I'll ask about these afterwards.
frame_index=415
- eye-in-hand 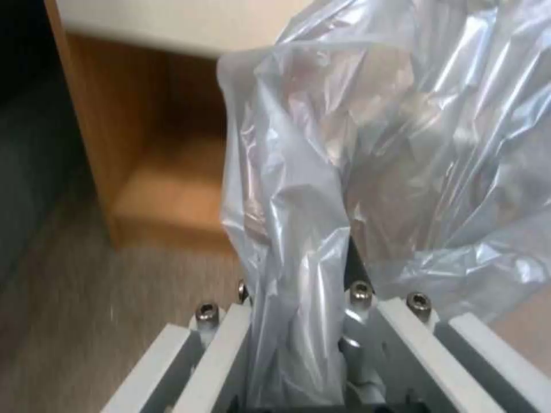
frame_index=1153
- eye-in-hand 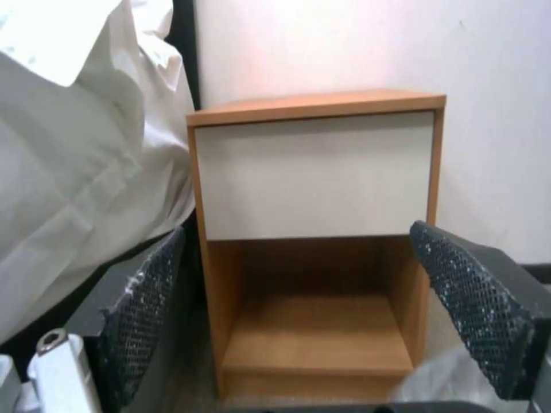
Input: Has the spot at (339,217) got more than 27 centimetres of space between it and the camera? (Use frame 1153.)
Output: yep
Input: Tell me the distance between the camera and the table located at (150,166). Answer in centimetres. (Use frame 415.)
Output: roughly 50.6 centimetres
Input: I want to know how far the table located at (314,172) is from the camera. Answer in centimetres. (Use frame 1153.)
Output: roughly 45.1 centimetres
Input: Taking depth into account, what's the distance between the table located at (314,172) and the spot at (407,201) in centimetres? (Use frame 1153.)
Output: roughly 15.4 centimetres
